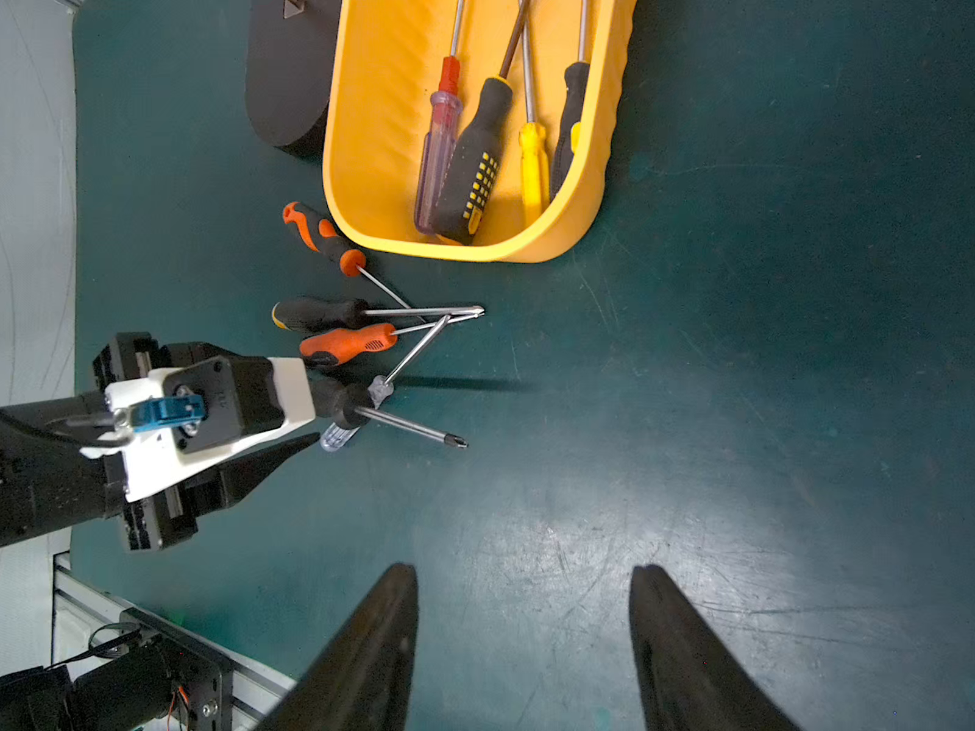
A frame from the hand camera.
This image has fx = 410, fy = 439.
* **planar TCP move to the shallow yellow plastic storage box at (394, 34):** Left 2.9 inches; up 5.7 inches
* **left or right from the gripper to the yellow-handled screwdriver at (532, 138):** Right
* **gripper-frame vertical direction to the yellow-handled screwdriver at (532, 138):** Up
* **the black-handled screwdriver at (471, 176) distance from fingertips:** 8.7 inches
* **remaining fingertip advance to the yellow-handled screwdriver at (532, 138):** 8.2 inches
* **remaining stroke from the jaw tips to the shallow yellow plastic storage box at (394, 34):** 9.9 inches
